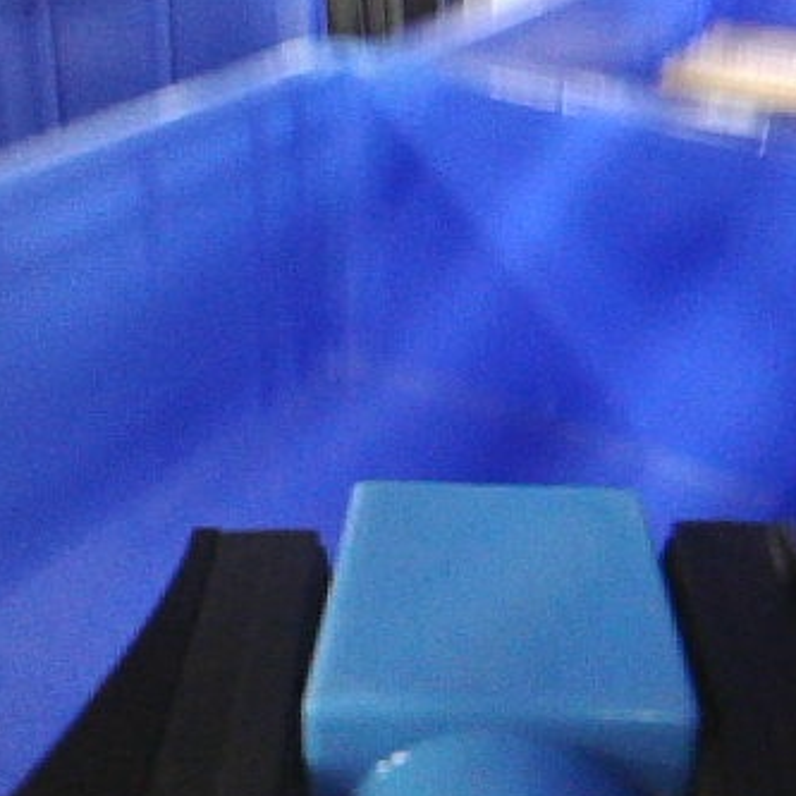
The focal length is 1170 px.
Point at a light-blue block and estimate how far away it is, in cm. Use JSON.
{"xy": [493, 605], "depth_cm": 9.7}
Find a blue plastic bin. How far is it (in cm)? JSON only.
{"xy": [221, 304], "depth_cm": 51.1}
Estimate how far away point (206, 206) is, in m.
0.481
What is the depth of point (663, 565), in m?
0.107
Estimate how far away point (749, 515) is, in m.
0.477
